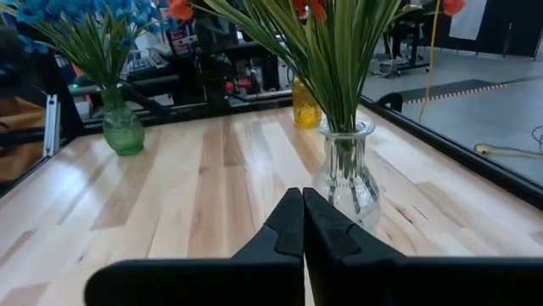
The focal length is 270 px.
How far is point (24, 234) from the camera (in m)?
0.362
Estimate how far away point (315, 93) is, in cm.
24.0
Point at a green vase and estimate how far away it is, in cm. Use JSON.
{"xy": [123, 127], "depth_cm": 53.6}
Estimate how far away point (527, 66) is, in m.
3.880
